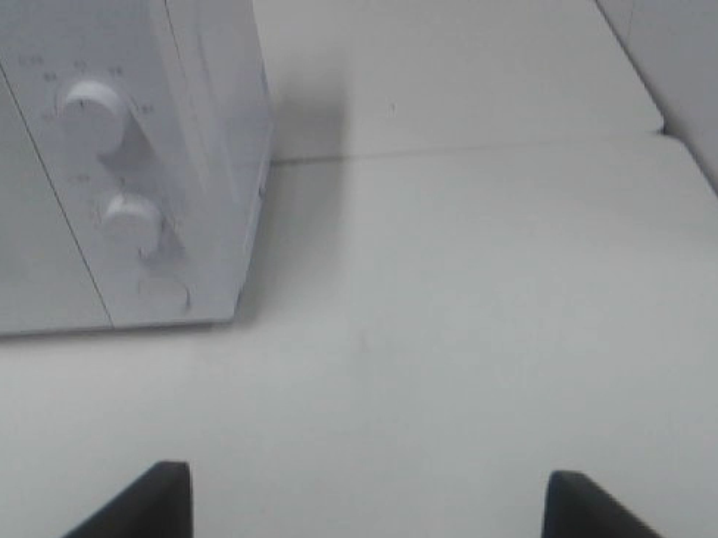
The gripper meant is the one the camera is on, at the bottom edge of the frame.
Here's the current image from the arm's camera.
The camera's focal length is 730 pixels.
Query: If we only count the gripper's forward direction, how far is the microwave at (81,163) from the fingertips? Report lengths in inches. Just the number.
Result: 14.6
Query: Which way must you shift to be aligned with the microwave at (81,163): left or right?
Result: left
